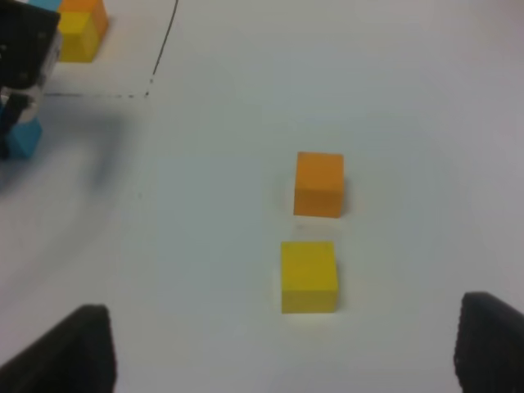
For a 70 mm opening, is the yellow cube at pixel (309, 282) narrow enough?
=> yes
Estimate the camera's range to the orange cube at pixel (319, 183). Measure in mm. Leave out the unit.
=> 402
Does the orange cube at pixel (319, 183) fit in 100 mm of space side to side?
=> yes
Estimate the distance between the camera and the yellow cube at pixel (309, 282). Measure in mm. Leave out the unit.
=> 351
